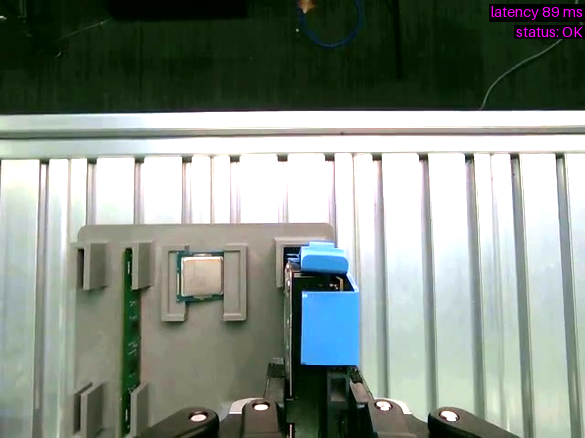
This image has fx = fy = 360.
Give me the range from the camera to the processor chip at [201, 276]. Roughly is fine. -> 277mm
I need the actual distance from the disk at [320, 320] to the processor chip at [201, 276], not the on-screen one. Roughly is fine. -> 173mm
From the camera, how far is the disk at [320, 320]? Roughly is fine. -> 123mm
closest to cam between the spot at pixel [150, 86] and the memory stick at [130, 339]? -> the memory stick at [130, 339]
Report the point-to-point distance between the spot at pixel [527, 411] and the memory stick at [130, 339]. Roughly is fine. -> 322mm
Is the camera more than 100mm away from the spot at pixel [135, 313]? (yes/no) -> yes
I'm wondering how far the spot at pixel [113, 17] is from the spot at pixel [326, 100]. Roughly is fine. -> 711mm
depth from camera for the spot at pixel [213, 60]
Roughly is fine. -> 1106mm
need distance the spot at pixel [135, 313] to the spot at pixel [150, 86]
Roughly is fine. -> 1009mm
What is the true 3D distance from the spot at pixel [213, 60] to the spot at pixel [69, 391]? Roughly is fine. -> 1040mm
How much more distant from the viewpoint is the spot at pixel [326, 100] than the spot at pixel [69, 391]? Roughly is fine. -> 828mm
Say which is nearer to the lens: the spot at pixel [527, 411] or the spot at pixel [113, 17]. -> the spot at pixel [527, 411]
